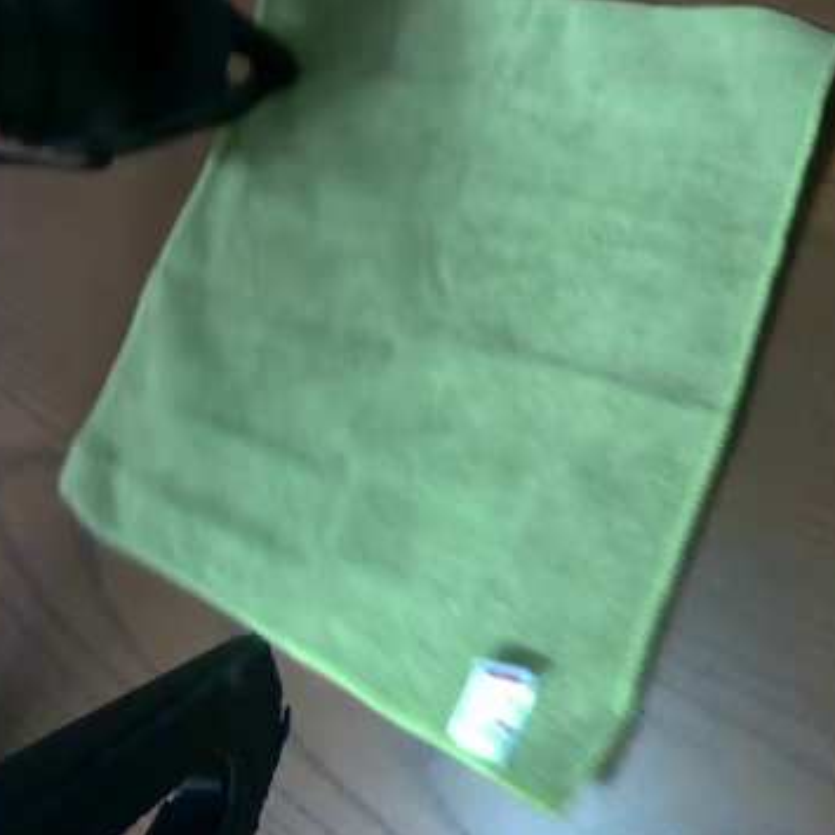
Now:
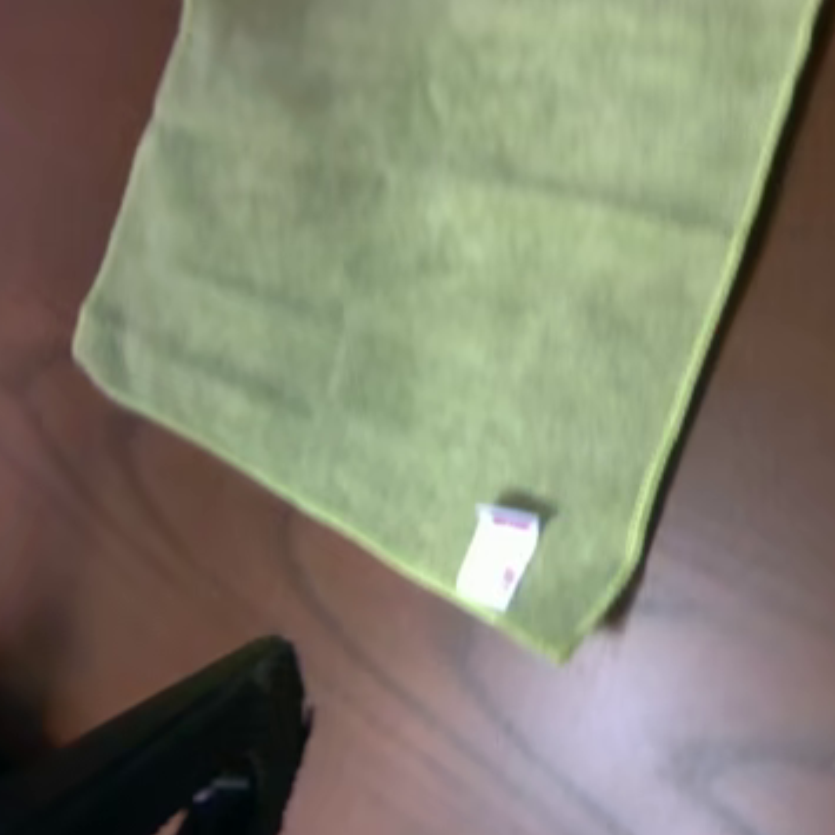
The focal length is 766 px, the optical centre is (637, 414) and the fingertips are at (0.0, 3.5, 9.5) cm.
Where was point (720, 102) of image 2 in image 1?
[705, 295]
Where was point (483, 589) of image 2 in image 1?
[474, 740]
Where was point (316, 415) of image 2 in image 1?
[311, 562]
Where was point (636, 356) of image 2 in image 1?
[629, 518]
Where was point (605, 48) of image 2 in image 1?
[602, 240]
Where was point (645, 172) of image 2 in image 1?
[639, 352]
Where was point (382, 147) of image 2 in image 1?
[390, 312]
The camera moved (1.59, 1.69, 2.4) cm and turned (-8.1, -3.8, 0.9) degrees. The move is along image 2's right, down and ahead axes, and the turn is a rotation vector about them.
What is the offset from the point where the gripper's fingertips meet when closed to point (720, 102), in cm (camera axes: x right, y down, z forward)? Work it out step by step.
Same point in image 1: (705, 295)
Lens distortion: small
Without the rotation = (705, 295) rotated by (8.1, 3.8, -0.9) degrees = (757, 178)
Disparity in y = 178 - 102 = 76 px
Pixels from centre = 178 - 414 = -236 px
Depth = (focal length * move down - pixels from centre * move ahead) / disparity = (766 * 1.69 - (-236) * 2.4) / 76 = (1294.54 - (-566.4)) / 76 = 1860.94 / 76 = 24.5 cm
Right of the camera = (x - centre x) * depth / focal length = (720 - 637) * 24.5 / 766 = 2.7 cm
Down from the camera = (y - centre y) * depth / focal length = (102 - 414) * 24.5 / 766 = -10.0 cm
From the fingertips = (right, down, depth) - fingertips = (2.7, -10.0, 24.5) - (0.0, 3.5, 9.5) = (2.7, -13.5, 15.0) cm
Would the fingertips close on that exact spot? no
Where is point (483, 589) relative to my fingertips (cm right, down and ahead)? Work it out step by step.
Same point in image 1: (474, 740)
Lens distortion: small
Without the rotation = (474, 740) rotated by (8.1, 3.8, -0.9) degrees = (537, 618)
Disparity in x = 537 - 483 = 54 px
Pixels from centre = 537 - 637 = -100 px
Depth = (focal length * move right - pixels from centre * move ahead) / disparity = (766 * 1.59 - (-100) * 2.4) / 54 = (1217.94 - (-240)) / 54 = 1457.94 / 54 = 27.0 cm
Right of the camera = (x - centre x) * depth / focal length = (483 - 637) * 27.0 / 766 = -5.4 cm
Down from the camera = (y - centre y) * depth / focal length = (589 - 414) * 27.0 / 766 = 6.2 cm
From the fingertips = (right, down, depth) - fingertips = (-5.4, 6.2, 27.0) - (0.0, 3.5, 9.5) = (-5.4, 2.7, 17.5) cm
Would the fingertips close on that exact spot? no
